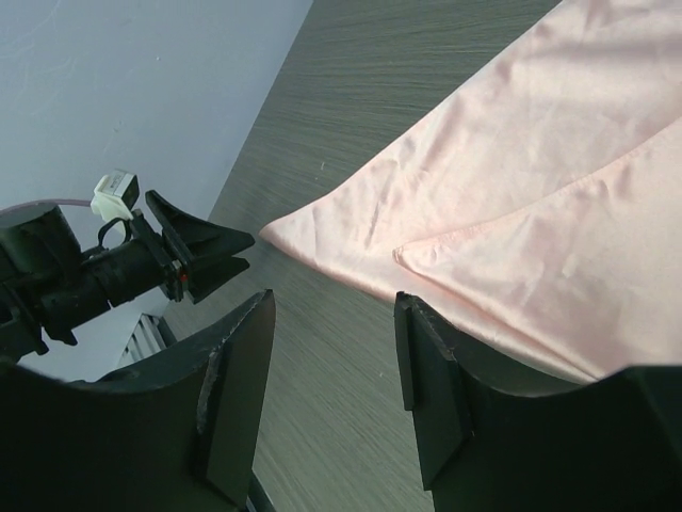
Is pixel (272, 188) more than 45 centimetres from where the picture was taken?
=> Yes.
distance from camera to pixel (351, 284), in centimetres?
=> 42.8 centimetres or so.
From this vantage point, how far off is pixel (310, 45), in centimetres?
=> 65.5 centimetres from the camera.
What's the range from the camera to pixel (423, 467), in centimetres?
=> It's roughly 11.0 centimetres from the lens.
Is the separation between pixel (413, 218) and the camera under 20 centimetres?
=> No.
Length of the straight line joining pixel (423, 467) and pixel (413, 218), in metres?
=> That's roughly 0.304 metres.
